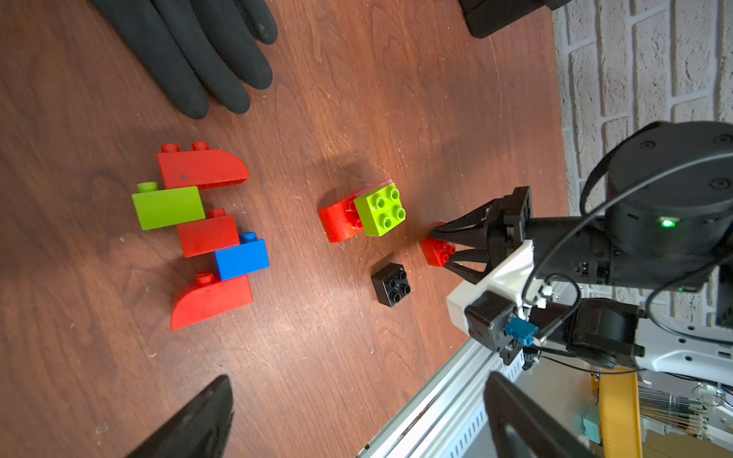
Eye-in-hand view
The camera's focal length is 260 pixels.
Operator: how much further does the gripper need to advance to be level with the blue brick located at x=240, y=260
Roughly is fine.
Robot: 3 inches
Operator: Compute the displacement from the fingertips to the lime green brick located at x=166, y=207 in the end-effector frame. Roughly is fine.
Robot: 4 inches left, then 1 inch up, then 3 inches forward
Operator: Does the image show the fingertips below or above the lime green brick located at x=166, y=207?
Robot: Below
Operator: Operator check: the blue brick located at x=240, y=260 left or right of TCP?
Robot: Left
